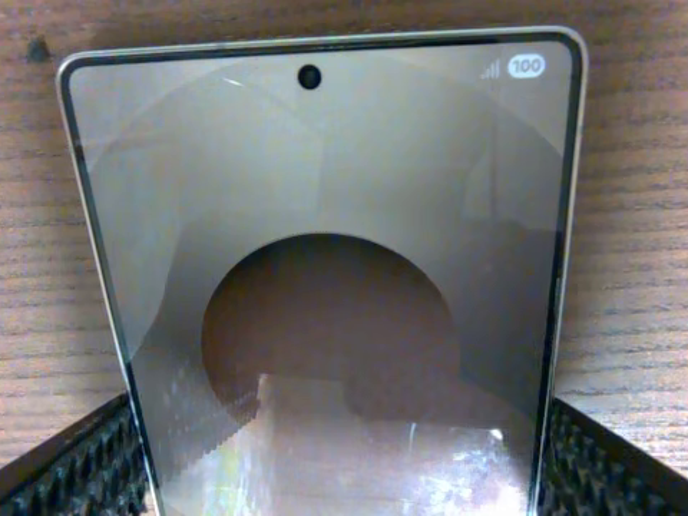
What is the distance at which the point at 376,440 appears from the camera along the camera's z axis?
89mm

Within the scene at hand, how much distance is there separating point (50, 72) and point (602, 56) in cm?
8.7

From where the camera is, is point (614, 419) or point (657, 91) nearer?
point (657, 91)

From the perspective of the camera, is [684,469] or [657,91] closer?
[657,91]

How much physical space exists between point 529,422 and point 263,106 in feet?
0.24

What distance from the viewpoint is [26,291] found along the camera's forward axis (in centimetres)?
8.9

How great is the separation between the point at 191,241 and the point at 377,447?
0.05 m

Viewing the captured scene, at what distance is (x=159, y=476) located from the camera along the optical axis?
0.314 ft

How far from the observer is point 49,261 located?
0.284 ft

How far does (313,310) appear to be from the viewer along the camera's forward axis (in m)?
0.08

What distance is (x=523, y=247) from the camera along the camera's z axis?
7.6 cm

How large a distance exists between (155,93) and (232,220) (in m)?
0.02

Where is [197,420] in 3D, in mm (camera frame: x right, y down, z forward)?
(-28, 31, 90)

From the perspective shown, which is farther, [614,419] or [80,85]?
[614,419]

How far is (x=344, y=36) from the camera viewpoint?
0.228 feet

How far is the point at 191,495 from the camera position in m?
0.10

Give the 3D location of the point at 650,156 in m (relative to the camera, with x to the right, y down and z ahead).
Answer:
(0.050, -0.017, 0.075)

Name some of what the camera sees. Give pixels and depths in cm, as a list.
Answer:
- phone (336,273): 7.8 cm
